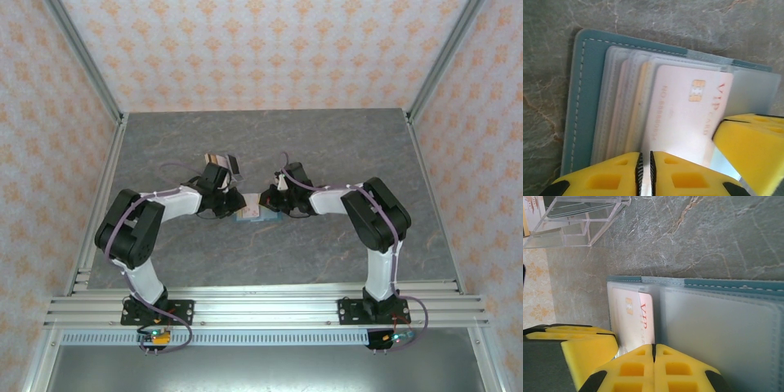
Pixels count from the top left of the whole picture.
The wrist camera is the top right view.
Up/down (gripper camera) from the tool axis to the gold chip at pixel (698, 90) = up
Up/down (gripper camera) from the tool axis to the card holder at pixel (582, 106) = up
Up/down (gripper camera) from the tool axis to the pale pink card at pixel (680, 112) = up
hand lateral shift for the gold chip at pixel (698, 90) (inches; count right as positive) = +1.0
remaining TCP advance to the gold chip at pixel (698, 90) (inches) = 0.8
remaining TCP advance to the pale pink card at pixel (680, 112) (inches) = 0.5
